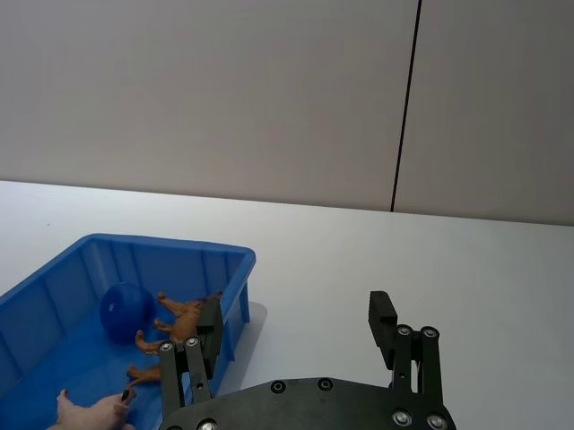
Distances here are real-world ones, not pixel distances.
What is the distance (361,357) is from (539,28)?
0.426 m

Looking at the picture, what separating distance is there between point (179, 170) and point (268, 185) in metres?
0.157

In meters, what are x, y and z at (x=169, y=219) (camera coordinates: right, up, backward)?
(-0.177, -0.005, -0.536)

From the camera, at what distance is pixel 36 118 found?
610 mm

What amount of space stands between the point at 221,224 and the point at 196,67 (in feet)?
0.770

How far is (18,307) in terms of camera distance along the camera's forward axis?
0.275 metres

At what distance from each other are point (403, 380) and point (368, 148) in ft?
1.404

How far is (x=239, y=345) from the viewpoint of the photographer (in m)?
0.318

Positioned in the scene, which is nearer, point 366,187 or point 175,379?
point 175,379

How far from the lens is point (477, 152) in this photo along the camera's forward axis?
1.601 ft

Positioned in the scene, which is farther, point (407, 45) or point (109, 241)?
point (407, 45)

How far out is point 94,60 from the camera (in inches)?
21.36

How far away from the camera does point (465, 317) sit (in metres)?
0.347

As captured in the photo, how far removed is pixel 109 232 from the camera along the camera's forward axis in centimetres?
50.0

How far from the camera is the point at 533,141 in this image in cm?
46.4

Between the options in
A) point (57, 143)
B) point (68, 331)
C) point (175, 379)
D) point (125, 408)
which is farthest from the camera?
point (57, 143)

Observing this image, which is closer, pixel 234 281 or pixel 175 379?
pixel 175 379

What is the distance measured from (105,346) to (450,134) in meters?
0.483

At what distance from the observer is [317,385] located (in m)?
0.114

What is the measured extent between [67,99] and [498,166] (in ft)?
2.220

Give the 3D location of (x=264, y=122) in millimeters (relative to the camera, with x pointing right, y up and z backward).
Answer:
(-33, 142, -537)

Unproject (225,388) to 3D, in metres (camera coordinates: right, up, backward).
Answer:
(-0.048, -0.138, -0.281)

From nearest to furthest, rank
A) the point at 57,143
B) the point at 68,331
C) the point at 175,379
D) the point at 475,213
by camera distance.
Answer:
the point at 175,379 < the point at 68,331 < the point at 475,213 < the point at 57,143
